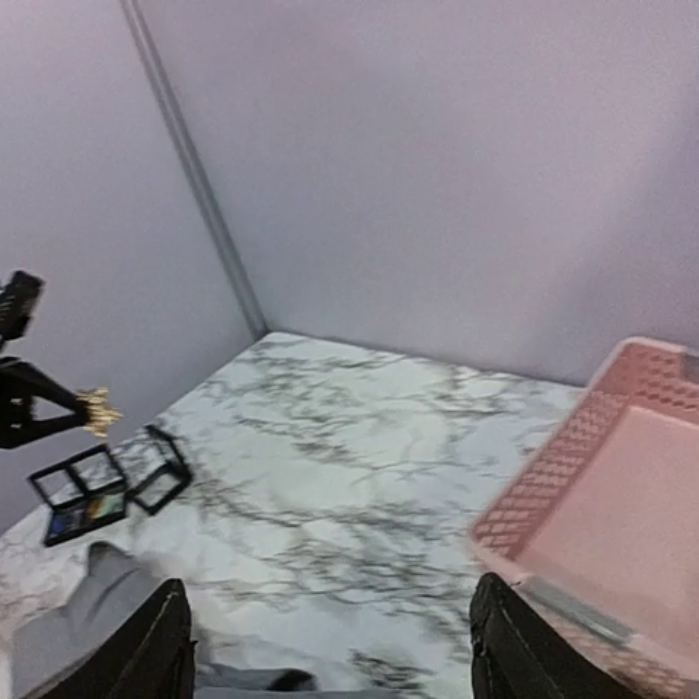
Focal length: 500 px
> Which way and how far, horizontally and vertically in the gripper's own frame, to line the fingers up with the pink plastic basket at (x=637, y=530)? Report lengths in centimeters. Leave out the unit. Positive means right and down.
(27, 20)
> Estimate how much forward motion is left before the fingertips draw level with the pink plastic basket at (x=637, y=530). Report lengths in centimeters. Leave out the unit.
18
